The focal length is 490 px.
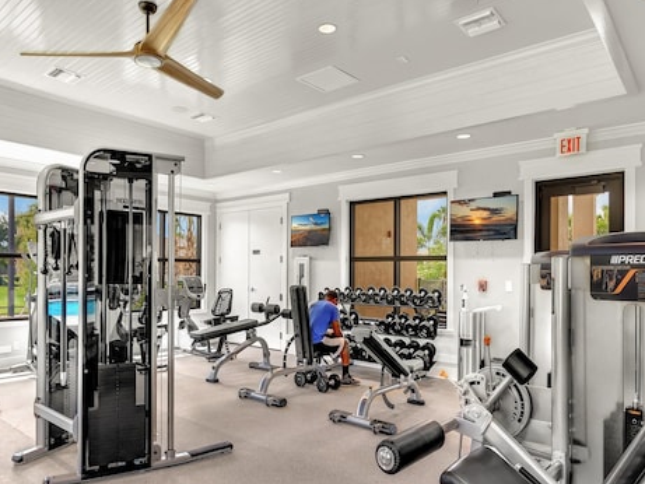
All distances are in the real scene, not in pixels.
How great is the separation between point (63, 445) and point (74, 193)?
1915mm

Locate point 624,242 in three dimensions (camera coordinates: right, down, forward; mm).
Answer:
(1262, 5, 2082)

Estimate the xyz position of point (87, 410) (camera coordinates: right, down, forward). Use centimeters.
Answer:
(-147, 106, 301)

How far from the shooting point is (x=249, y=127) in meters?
6.49

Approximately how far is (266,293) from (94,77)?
4272mm

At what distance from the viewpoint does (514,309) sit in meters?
5.59

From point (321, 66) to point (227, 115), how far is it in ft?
6.01

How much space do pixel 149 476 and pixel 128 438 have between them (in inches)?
10.8

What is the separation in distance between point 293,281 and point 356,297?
5.13ft

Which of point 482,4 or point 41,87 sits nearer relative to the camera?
point 482,4

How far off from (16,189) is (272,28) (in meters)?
4.49

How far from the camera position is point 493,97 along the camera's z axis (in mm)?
4559

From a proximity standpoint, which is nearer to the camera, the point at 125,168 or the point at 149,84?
the point at 125,168

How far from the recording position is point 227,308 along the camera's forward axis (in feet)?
24.9

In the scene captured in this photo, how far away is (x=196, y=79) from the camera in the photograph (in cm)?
356

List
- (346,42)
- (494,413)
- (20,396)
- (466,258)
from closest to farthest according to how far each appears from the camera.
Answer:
(494,413)
(346,42)
(20,396)
(466,258)

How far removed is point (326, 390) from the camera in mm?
5230

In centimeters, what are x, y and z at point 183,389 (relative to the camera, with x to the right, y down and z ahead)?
(-151, 161, 527)

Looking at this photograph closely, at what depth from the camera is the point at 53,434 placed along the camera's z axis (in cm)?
352

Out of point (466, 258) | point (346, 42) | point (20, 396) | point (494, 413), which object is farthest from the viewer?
point (466, 258)

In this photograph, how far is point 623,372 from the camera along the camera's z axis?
2.07 metres

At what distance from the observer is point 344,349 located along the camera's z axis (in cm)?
567

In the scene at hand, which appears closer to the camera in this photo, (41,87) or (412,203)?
(41,87)
